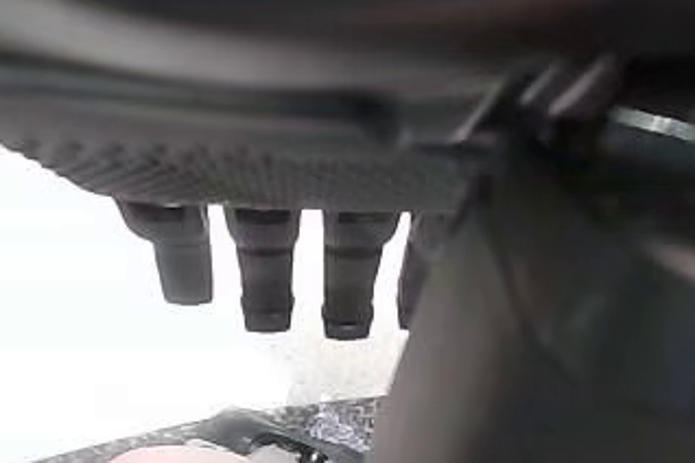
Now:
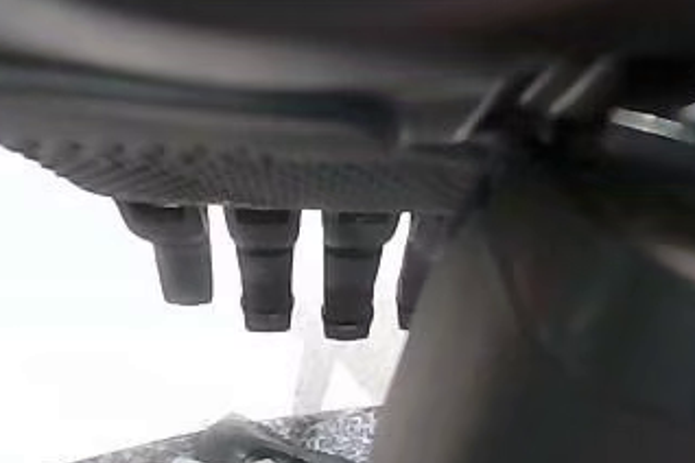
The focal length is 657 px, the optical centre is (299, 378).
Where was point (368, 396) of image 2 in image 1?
[370, 387]
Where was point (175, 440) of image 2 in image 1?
[179, 428]
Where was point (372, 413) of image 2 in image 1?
[374, 403]
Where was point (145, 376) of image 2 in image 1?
[151, 366]
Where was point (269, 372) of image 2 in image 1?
[274, 363]
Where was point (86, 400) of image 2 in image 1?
[93, 389]
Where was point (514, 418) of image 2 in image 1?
on the gripper
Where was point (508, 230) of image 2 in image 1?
on the gripper
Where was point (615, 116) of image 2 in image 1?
on the gripper
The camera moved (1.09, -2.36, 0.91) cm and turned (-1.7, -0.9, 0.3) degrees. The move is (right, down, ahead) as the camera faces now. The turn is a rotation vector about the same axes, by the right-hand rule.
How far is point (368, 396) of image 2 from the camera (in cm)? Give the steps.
Same point in image 1: (370, 387)
Lens distortion: small
Without the rotation = (370, 387) rotated by (1.7, 0.9, -0.3) degrees = (380, 367)
Disparity in y = 367 − 396 = -29 px
Pixels from centre = 367 − 378 = -11 px
Depth = (focal length × move down − pixels from centre × move ahead) ÷ disparity = (657 × (-2.36) − (-11) × 0.91) ÷ (-29) = (-1550.52 − (-10.01)) ÷ (-29) = -1540.51 ÷ (-29) = 53.1 cm
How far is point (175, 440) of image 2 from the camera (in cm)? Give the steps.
Same point in image 1: (179, 428)
Lens distortion: small
Without the rotation = (179, 428) rotated by (1.7, 0.9, -0.3) degrees = (190, 409)
Disparity in y = 409 − 440 = -31 px
Pixels from centre = 409 − 378 = 31 px
Depth = (focal length × move down − pixels from centre × move ahead) ÷ disparity = (657 × (-2.36) − 31 × 0.91) ÷ (-31) = (-1550.52 − 28.21) ÷ (-31) = -1578.73 ÷ (-31) = 50.9 cm
